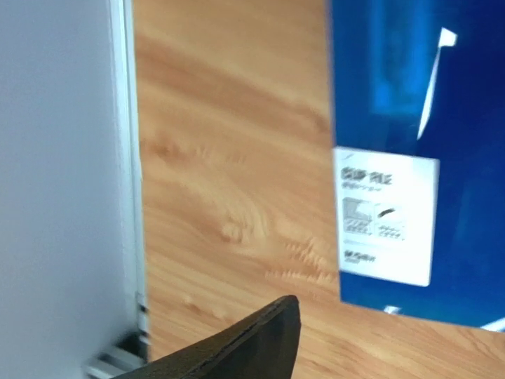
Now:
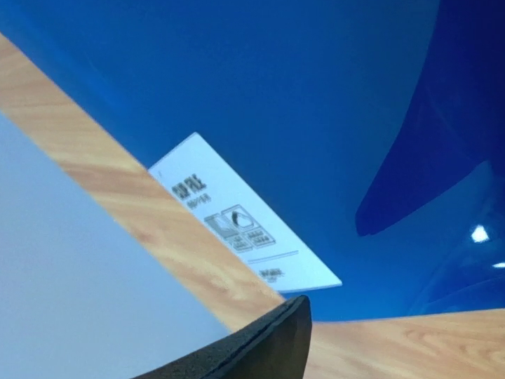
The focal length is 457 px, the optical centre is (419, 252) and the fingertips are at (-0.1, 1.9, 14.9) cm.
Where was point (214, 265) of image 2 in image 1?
[263, 213]
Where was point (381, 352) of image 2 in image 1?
[400, 339]
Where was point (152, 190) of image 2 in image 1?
[287, 125]
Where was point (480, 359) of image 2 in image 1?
out of view
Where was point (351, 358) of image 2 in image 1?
[345, 343]
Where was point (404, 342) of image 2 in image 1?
[445, 333]
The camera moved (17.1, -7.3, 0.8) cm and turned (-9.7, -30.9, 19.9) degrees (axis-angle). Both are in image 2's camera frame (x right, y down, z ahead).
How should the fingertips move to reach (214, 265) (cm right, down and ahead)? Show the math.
Match in image 1: (263, 213)
Lens distortion: small
Corrected for the turn = (263, 213) rotated by (9.7, 30.9, -19.9) degrees = (494, 148)
Disparity in x = 494 - 214 = 280 px
Pixels from centre = 494 - 419 = 75 px
Depth = (focal length * move right - pixels from centre * move ahead) / disparity = (457 * 17.1 - 75 * 0.8) / 280 = (7814.7 - 60) / 280 = 7754.7 / 280 = 27.7 cm
Right of the camera = (x - centre x) * depth / focal length = (214 - 419) * 27.7 / 457 = -12.4 cm
Down from the camera = (y - centre y) * depth / focal length = (265 - 252) * 27.7 / 457 = 0.8 cm
Offset = (right, down, depth) - fingertips = (-12.4, 0.8, 27.7) - (-0.1, 1.9, 14.9) = (-12.3, -1.1, 12.8) cm
If I closed now, would that point be between the fingertips? no
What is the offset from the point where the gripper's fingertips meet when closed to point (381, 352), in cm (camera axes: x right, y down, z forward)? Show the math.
Match in image 1: (400, 339)
Lens distortion: small
Corrected for the turn = (400, 339) rotated by (9.7, 30.9, -19.9) degrees = (683, 221)
Disparity in x = 683 - 381 = 302 px
Pixels from centre = 683 - 419 = 264 px
Depth = (focal length * move right - pixels from centre * move ahead) / disparity = (457 * 17.1 - 264 * 0.8) / 302 = (7814.7 - 211.2) / 302 = 7603.5 / 302 = 25.2 cm
Right of the camera = (x - centre x) * depth / focal length = (381 - 419) * 25.2 / 457 = -2.1 cm
Down from the camera = (y - centre y) * depth / focal length = (352 - 252) * 25.2 / 457 = 5.5 cm
Offset = (right, down, depth) - fingertips = (-2.1, 5.5, 25.2) - (-0.1, 1.9, 14.9) = (-2.0, 3.6, 10.3) cm
If I closed now, would that point be between the fingertips? no
